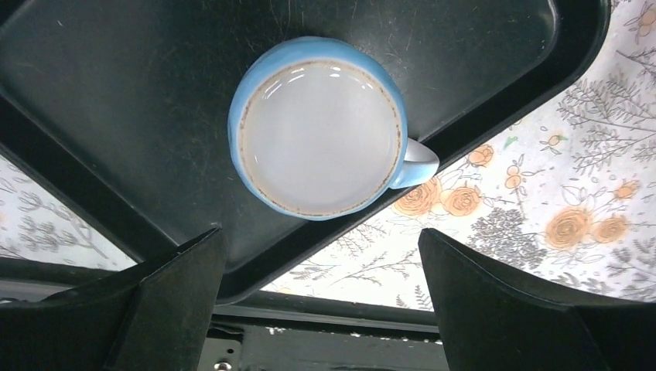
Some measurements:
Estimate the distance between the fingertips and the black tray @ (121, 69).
Close to 16.8 centimetres.
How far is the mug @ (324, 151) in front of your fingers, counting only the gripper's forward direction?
About 2.5 centimetres along the axis.
